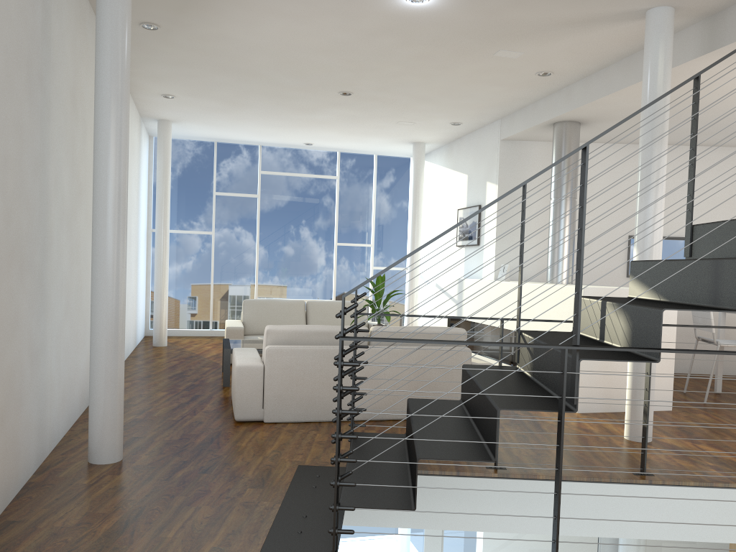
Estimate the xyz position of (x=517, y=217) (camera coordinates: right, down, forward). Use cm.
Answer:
(145, -73, 619)

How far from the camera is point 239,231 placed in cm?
801

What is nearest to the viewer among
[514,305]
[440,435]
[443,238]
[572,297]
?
[440,435]

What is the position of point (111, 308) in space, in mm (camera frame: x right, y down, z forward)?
(-1143, 71, 2842)

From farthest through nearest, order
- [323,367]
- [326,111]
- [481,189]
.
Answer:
[481,189]
[326,111]
[323,367]

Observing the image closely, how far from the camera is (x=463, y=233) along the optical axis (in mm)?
6909

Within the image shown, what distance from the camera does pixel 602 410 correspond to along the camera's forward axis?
4.31 meters

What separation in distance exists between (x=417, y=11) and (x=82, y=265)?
7.94 ft

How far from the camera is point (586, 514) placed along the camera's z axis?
292cm

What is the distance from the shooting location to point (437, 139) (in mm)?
7217

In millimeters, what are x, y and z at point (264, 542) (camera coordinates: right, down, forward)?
(-344, 831, 2122)

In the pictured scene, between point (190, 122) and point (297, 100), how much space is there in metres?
1.67

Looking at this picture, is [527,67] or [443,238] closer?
[527,67]

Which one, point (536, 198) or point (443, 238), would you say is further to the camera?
point (443, 238)

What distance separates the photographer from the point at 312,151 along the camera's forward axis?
8184 mm

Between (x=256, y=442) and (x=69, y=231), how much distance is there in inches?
57.6

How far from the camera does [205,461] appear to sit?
2952 mm

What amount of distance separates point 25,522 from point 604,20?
3.80 meters

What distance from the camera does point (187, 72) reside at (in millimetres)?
5015

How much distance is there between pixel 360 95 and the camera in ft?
18.1

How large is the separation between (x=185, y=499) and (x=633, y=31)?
142 inches

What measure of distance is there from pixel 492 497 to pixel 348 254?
5.69 meters

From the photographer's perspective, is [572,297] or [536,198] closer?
[572,297]
